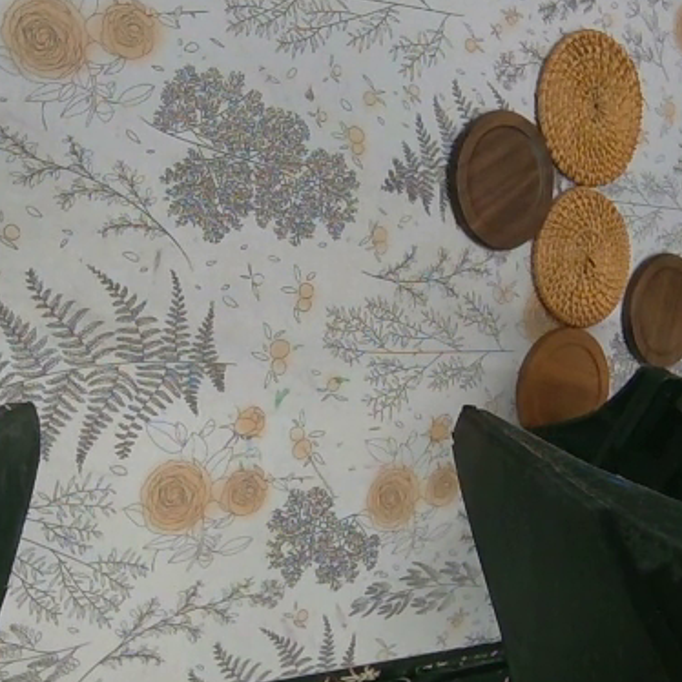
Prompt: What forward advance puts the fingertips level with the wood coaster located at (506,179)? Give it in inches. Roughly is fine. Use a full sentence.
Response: Depth-wise, along the approach, the wood coaster located at (506,179) lies in front of the fingers by 12 inches.

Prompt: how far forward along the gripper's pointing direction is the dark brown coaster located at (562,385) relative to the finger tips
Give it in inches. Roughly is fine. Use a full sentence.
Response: Depth-wise, along the approach, the dark brown coaster located at (562,385) lies in front of the fingers by 9 inches.

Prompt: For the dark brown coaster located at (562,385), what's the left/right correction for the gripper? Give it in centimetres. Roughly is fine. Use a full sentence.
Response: Laterally, the dark brown coaster located at (562,385) lies away from the gripper tips by 22 centimetres to the right.

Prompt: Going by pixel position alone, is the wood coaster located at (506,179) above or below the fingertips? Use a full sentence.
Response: The wood coaster located at (506,179) appears above the fingertips in the image.

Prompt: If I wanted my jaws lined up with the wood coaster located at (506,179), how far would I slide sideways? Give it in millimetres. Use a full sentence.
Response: Measured left/right from the fingertips, the wood coaster located at (506,179) sits 164 millimetres to the right.

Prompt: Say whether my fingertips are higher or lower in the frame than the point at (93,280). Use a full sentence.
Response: In the frame, the fingertips appear lower than the point at (93,280).

